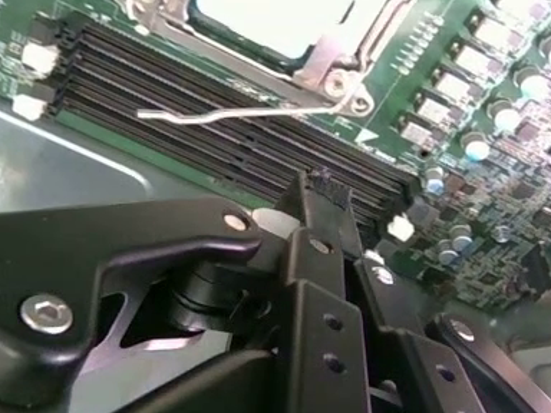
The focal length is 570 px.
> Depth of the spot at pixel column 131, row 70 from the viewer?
20.5 cm
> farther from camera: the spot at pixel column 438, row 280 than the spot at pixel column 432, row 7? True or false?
true
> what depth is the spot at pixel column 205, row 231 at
10.7 cm
